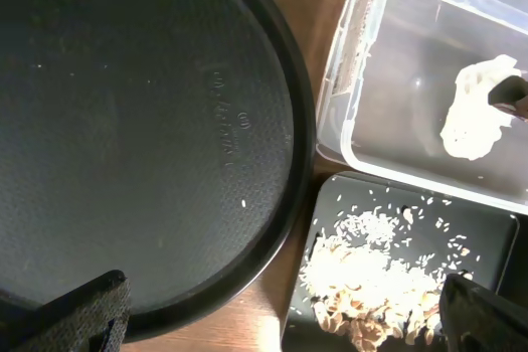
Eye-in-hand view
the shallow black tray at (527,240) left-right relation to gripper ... right
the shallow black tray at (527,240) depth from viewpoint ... 14 inches
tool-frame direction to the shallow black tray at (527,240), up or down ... down
